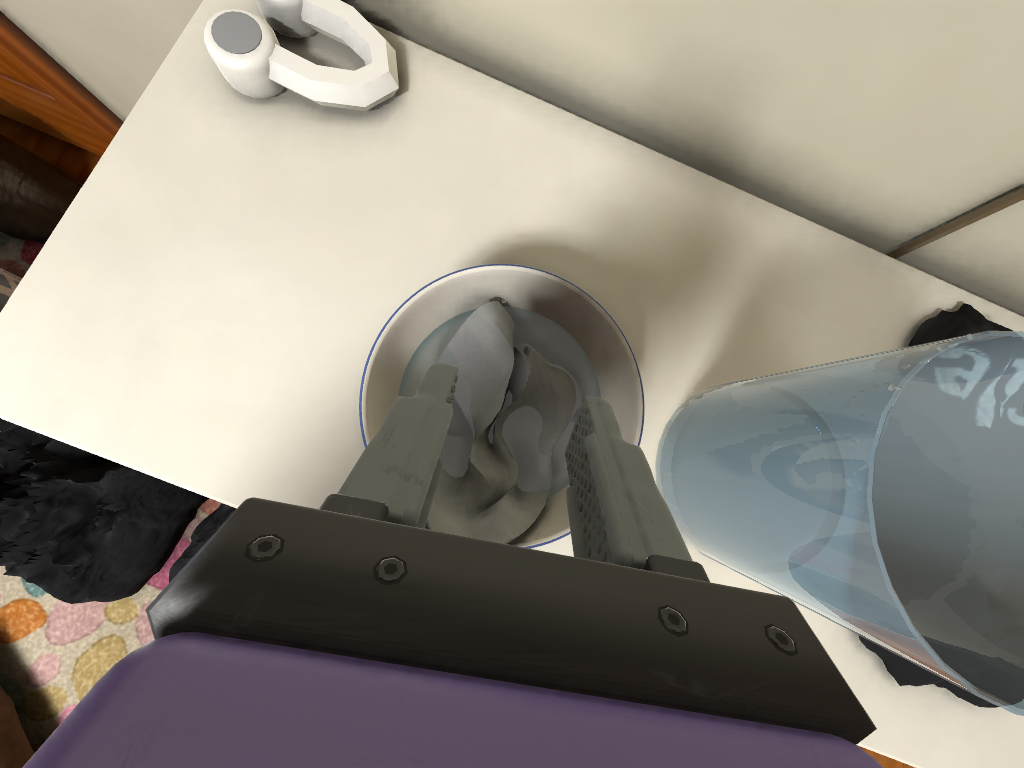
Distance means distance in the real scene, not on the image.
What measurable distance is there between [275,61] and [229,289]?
0.506ft

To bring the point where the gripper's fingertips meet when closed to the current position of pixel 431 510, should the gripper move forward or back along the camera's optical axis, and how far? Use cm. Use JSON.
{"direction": "forward", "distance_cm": 3.9}

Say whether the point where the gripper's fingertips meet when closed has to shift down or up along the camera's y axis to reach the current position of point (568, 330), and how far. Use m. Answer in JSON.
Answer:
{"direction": "up", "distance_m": 0.044}

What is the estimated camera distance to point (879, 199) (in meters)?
0.297

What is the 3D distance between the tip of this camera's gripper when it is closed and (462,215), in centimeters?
19.2

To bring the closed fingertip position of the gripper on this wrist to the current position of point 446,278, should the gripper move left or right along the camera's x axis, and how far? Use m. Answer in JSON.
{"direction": "left", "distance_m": 0.036}

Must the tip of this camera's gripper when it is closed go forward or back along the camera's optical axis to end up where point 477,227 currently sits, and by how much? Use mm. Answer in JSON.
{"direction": "forward", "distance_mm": 132}

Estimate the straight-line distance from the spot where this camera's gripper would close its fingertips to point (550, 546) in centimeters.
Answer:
14.9

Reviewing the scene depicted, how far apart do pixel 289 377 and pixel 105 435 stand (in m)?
0.113

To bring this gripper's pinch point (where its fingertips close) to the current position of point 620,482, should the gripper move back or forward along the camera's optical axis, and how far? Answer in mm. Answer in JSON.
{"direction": "back", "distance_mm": 49}

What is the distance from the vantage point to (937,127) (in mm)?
240

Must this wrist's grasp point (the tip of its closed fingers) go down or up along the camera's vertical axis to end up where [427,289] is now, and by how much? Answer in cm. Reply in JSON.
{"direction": "up", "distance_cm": 6.1}

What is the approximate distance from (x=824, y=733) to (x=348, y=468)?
25.2cm

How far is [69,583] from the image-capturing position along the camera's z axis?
733 mm

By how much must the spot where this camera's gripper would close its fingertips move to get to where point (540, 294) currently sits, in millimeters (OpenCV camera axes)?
(16, -64, 77)

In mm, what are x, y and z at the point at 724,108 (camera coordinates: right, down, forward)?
(151, -196, 277)

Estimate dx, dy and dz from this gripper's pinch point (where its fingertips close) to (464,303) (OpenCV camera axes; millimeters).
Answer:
(-29, -59, 80)

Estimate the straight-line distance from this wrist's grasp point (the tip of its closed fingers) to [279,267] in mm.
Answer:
217

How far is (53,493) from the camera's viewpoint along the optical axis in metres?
0.673

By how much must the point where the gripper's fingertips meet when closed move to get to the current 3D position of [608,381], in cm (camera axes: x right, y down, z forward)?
(5.7, -1.2, 8.2)
